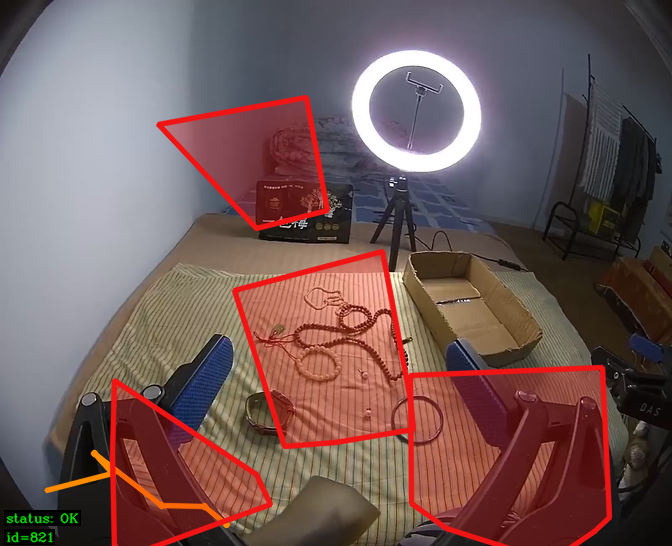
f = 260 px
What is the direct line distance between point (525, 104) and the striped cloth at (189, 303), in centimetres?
232.5 cm
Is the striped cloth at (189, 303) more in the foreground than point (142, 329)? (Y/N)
N
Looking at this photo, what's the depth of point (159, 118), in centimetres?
41.6 cm
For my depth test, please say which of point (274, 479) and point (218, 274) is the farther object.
point (218, 274)
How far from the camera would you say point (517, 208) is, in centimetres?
177.7 cm
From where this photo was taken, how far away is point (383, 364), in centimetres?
34.2 cm
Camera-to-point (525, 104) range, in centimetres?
129.2 cm
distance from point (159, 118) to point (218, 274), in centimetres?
39.7 cm
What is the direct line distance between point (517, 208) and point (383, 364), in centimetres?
214.4 cm
